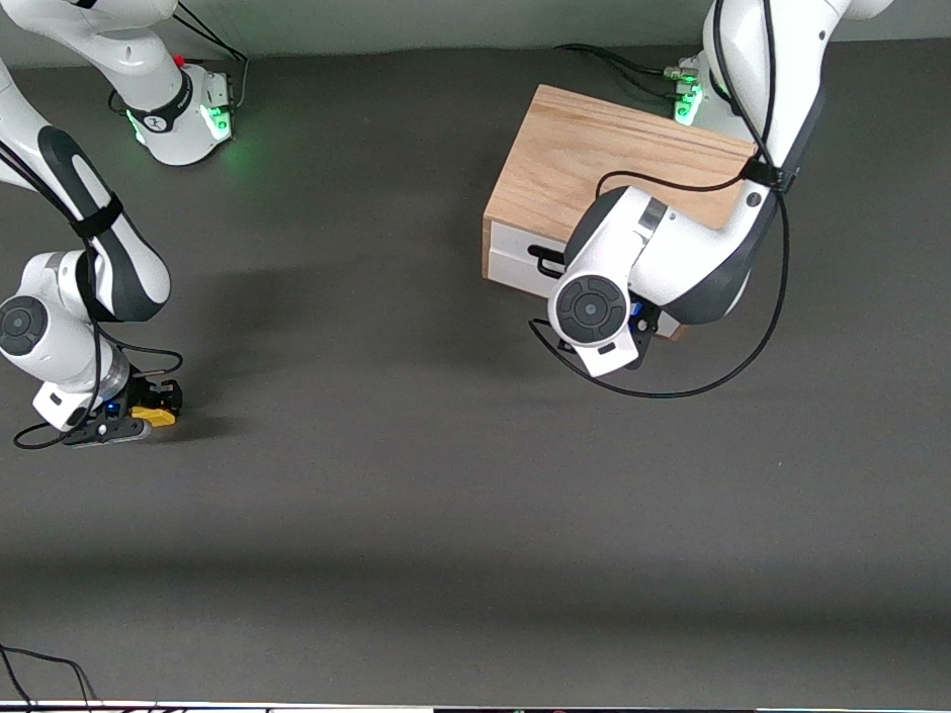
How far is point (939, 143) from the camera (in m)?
1.215
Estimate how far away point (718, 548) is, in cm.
98.2
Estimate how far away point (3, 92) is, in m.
0.682
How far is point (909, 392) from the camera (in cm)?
105.3
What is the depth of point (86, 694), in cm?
95.0
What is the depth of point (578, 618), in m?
0.961
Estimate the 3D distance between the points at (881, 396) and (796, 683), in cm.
46.0
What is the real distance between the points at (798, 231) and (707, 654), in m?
0.728
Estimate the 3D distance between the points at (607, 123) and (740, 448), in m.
0.543
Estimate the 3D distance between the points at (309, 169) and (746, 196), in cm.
84.0
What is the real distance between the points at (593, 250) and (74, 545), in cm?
89.6
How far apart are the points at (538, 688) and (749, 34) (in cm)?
84.1
